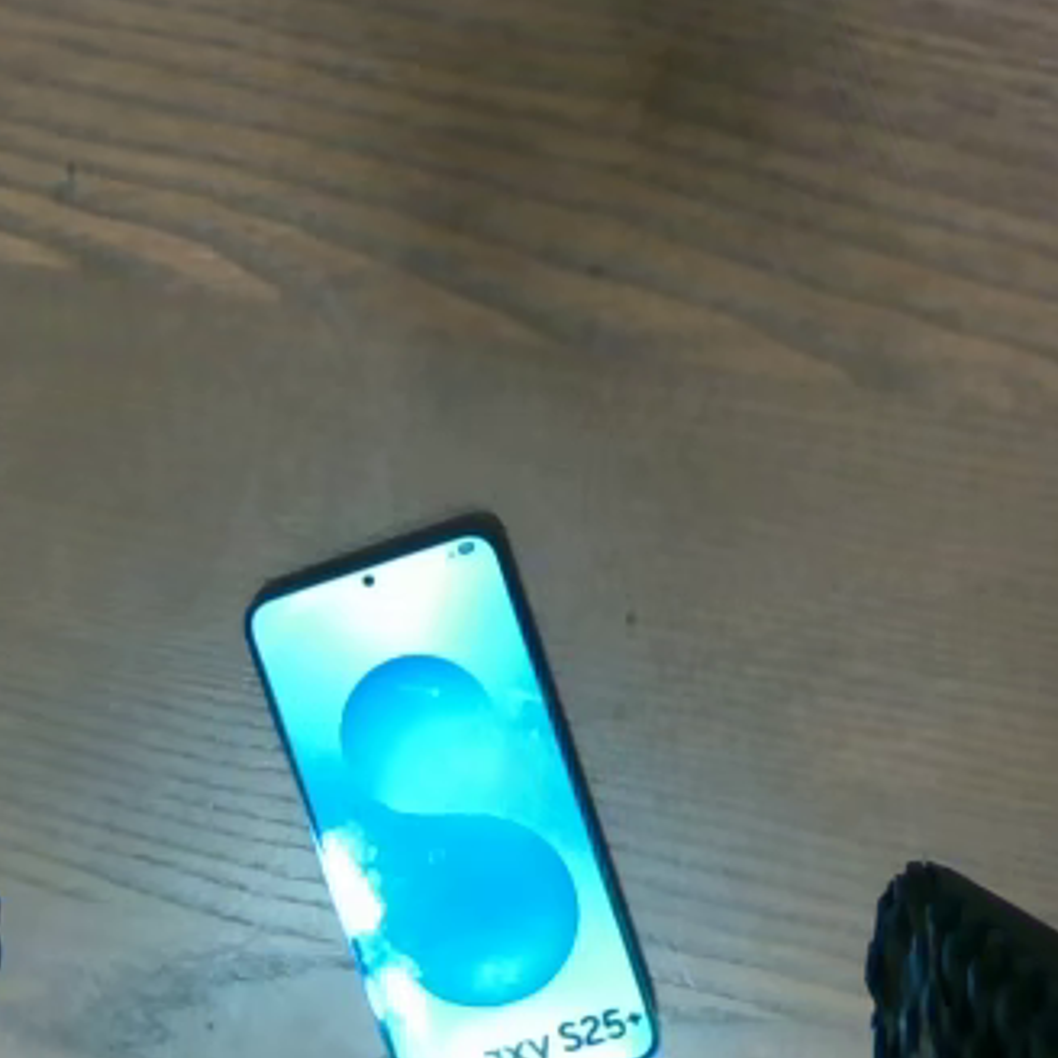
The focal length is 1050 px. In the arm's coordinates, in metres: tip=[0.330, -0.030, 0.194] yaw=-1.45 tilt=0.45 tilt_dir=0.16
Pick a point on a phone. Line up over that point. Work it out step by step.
Phone: pixel (408, 685)
Where the gripper would land: (438, 671)
Gap right in the image ≈ -0.009 m
Gap up in the image ≈ -0.004 m
Image right, in the arm's axes = (cos(yaw), sin(yaw)) = (cos(-1.45), sin(-1.45)) = (0.121, -0.993)
Image up, in the arm's axes = (-sin(yaw), cos(yaw)) = (0.993, 0.121)
Move = gap right × image right + gap up × image up = -0.009 × (0.121, -0.993) + (-0.004) × (0.993, 0.121) = (-0.005, 0.008) m
Goal = tip + move = (0.330, -0.030) + (-0.005, 0.008) = (0.325, -0.022) m
Distance to move = √((-0.005)² + 0.008²) = 0.009 m
Lined up already (within 0.02 m)? 0.009 < 0.02, so yes
